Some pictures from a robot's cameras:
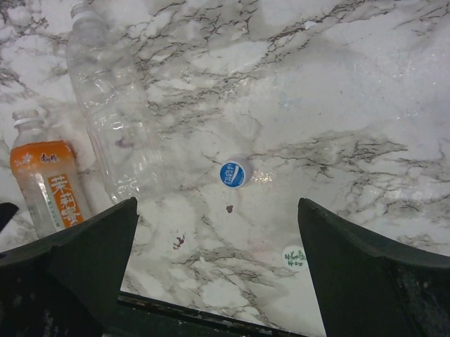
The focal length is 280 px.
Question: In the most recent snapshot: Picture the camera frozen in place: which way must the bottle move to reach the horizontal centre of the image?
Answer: Right

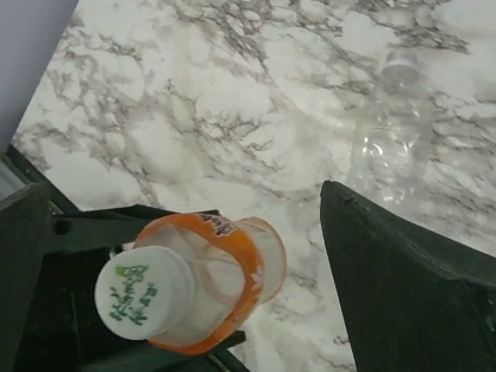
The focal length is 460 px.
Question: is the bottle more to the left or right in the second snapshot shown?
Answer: Left

